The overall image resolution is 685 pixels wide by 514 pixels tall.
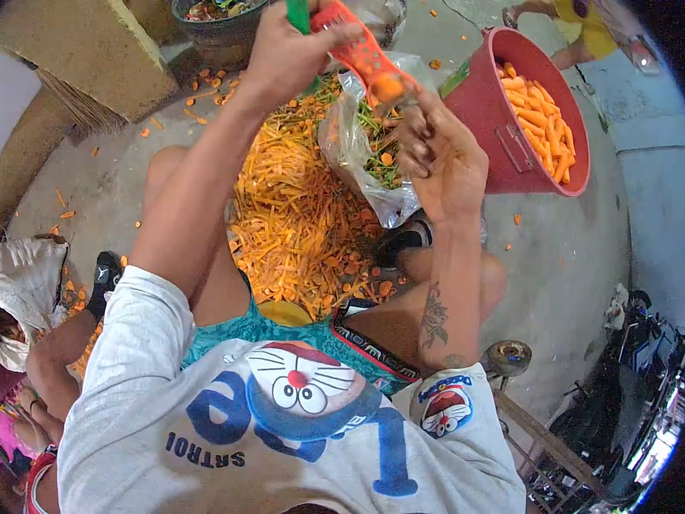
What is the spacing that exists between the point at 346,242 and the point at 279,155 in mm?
343

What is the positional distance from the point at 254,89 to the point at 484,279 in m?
0.39

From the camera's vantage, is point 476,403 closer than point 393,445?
No

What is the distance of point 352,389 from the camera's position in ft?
0.91

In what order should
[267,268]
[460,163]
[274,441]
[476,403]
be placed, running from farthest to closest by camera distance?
[267,268] → [476,403] → [460,163] → [274,441]

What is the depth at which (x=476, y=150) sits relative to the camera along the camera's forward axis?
213mm

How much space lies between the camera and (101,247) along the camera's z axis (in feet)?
2.09

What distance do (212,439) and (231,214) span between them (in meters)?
0.71

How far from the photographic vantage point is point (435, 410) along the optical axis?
270 millimetres

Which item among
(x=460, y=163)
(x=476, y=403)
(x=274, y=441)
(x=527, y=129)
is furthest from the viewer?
(x=527, y=129)

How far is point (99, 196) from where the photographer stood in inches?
24.64

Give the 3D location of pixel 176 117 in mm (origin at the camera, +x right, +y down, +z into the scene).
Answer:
(-544, -481, 665)

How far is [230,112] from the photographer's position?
0.621 ft

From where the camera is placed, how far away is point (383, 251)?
882 mm

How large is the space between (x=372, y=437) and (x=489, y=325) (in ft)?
3.64

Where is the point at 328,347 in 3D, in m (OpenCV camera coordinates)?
(-0.023, 0.159, 0.445)

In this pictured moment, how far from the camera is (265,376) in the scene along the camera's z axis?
0.785 feet

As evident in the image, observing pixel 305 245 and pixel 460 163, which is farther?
pixel 305 245

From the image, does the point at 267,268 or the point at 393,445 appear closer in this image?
the point at 393,445

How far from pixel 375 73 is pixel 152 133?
32.89 inches

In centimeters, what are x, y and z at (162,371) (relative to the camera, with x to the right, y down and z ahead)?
(-14.3, 9.3, 16.2)

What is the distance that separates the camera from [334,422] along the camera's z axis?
9.20 inches

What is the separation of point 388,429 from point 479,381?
0.516 ft
